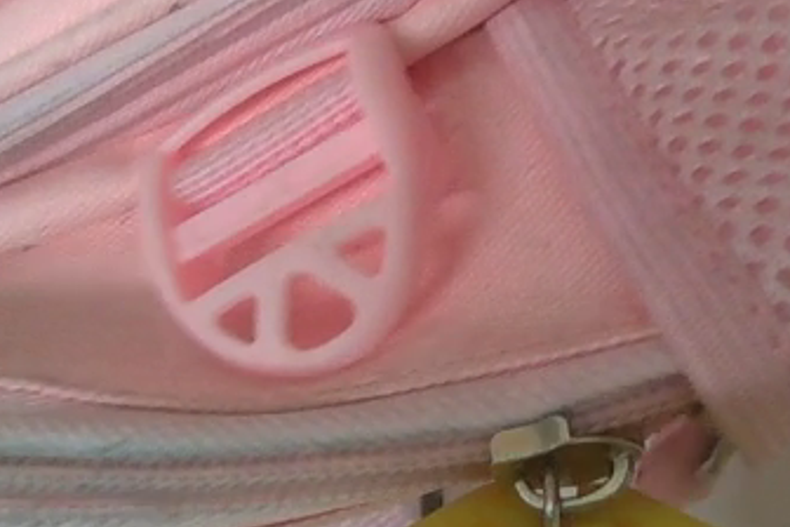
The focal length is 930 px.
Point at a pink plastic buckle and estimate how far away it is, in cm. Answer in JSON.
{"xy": [290, 271], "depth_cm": 11.1}
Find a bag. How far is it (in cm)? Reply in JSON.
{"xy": [346, 64], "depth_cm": 11.8}
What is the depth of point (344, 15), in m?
0.118
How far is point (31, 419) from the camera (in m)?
0.104
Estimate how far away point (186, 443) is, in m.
0.102
